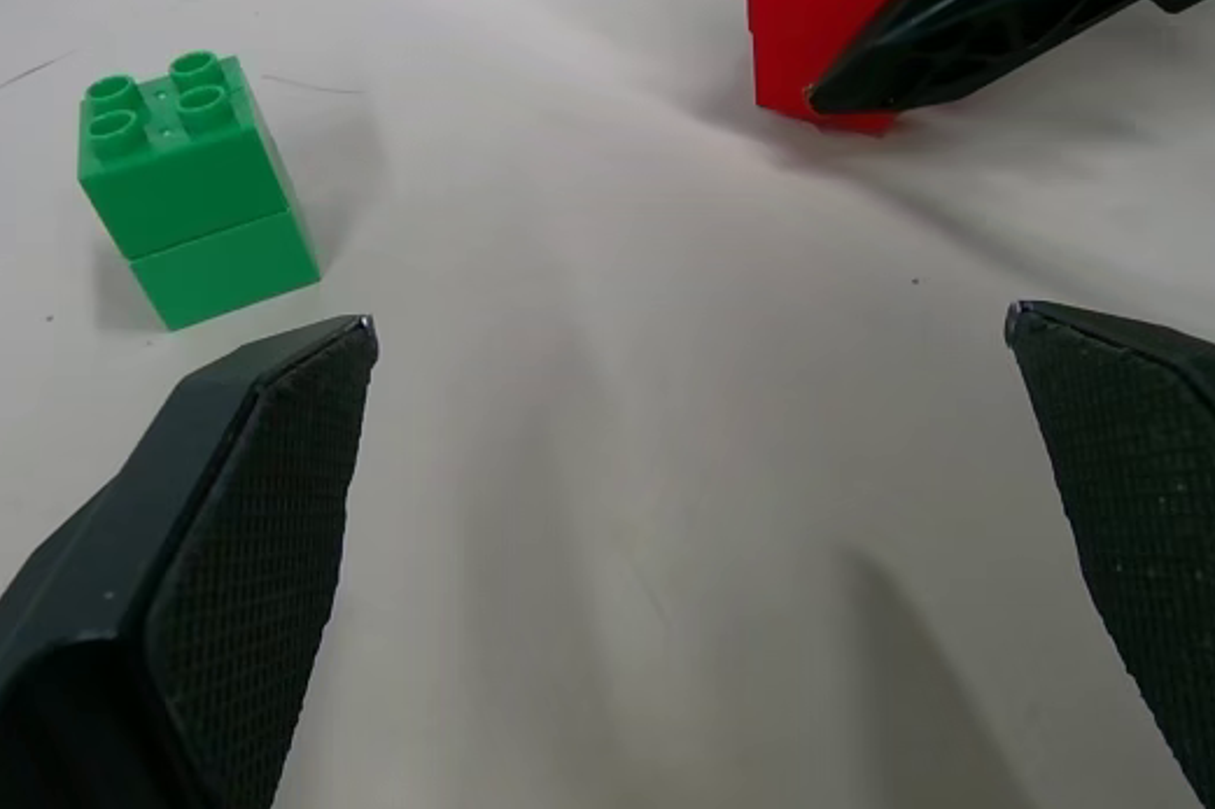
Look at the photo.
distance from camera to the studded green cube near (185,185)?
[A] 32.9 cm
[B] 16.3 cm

[B]

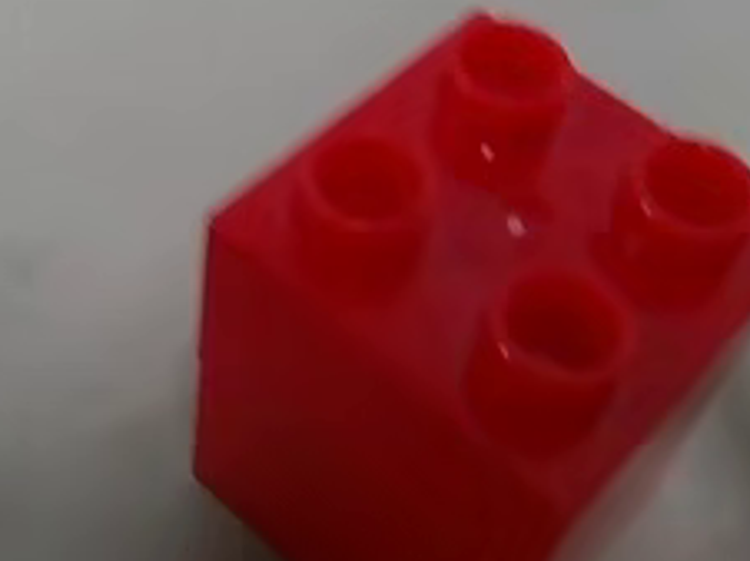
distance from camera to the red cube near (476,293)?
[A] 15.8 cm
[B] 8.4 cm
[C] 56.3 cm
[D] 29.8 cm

[B]

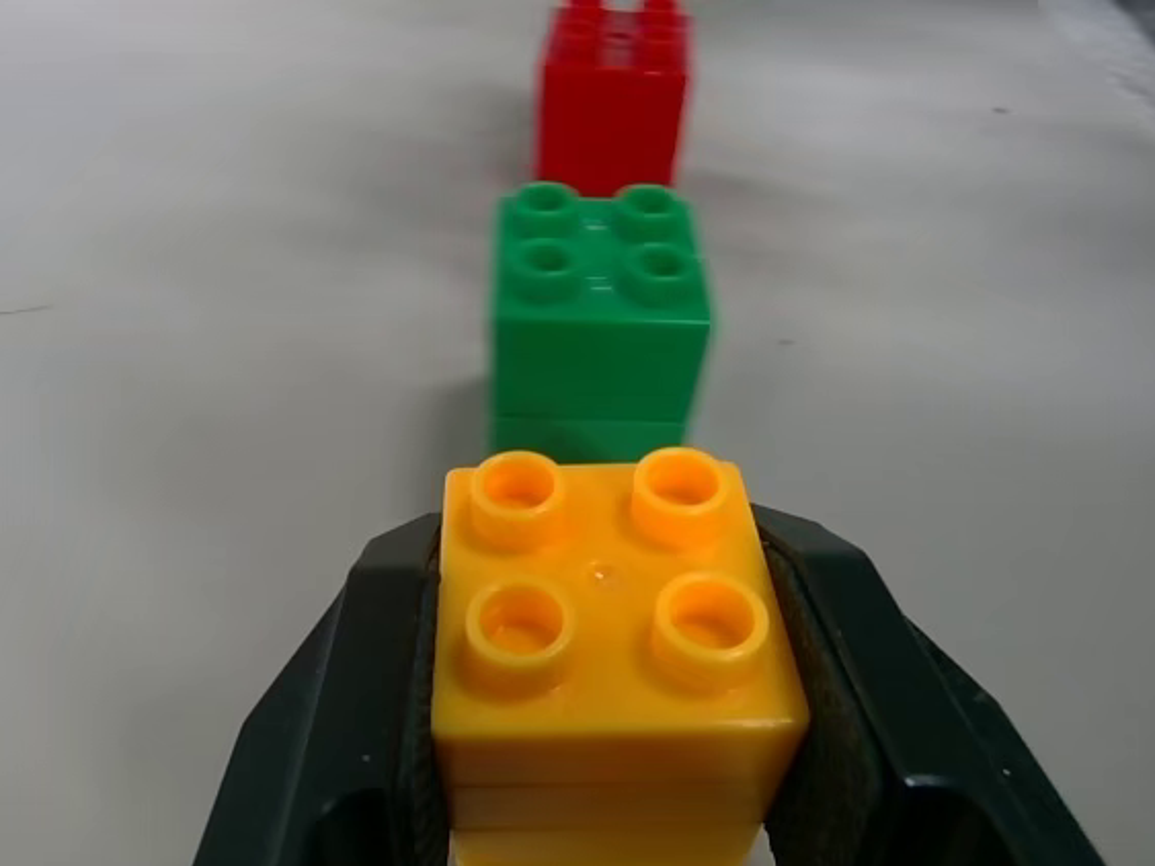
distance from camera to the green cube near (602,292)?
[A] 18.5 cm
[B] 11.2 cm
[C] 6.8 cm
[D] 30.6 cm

[B]

